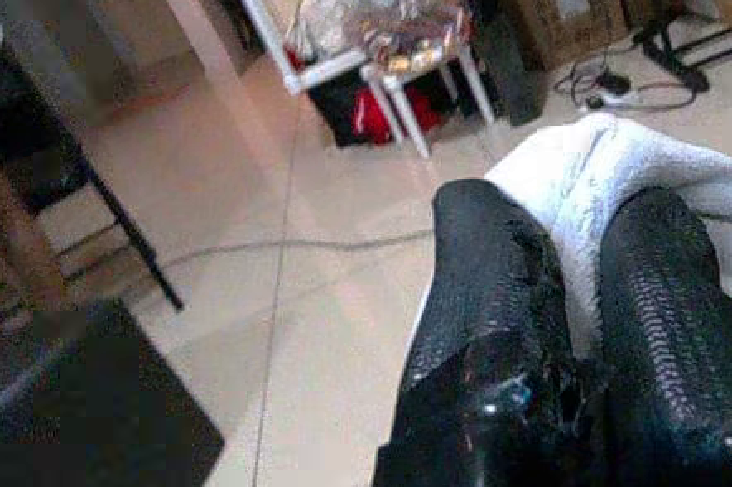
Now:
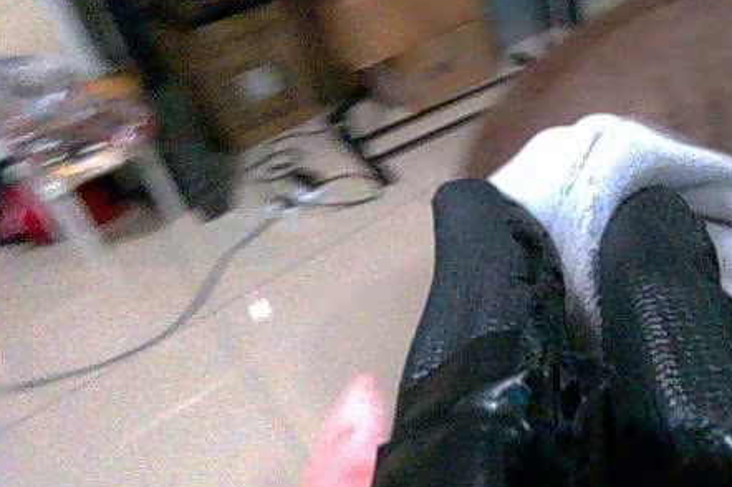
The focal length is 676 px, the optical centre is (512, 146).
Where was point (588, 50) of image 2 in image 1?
out of view
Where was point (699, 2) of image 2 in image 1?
out of view
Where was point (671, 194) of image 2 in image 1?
on the gripper
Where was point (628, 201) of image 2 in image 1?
on the gripper
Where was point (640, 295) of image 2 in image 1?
on the gripper
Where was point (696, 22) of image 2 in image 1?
out of view
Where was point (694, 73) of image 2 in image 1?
out of view
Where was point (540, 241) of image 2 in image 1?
on the gripper
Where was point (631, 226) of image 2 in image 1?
on the gripper
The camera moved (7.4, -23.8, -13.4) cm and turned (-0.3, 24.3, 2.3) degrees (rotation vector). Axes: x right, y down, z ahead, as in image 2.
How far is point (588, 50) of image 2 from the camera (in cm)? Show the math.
Same point in image 1: out of view, so can't triangulate
Estimated depth ≈ 69.4 cm
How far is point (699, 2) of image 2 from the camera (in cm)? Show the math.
Same point in image 1: out of view, so can't triangulate
Estimated depth ≈ 69.0 cm
